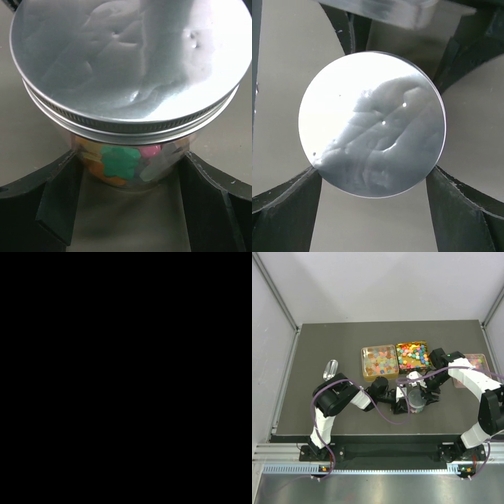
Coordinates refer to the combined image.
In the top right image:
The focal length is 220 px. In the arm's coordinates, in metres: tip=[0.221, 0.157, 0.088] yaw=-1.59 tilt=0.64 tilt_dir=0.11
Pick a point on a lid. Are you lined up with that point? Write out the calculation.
Lid: pixel (372, 122)
Spot straight below the gripper: (373, 168)
Offset right in the image ≈ 0.001 m
Offset up in the image ≈ 0.035 m
Image right, in the arm's axes = (cos(yaw), sin(yaw)) = (cos(-1.59), sin(-1.59)) = (-0.019, -1.000)
Image up, in the arm's axes = (-sin(yaw), cos(yaw)) = (1.000, -0.019)
Move = offset right * image right + offset up * image up = 0.001 * (-0.019, -1.000) + 0.035 * (1.000, -0.019) = (0.035, -0.002) m
New position = tip + move = (0.221, 0.157) + (0.035, -0.002) = (0.256, 0.155) m
Distance to move = sqrt(0.035^2 + (-0.002)^2) = 0.035 m
Lined up (within 0.02 m)? 0.035 >= 0.02, so no
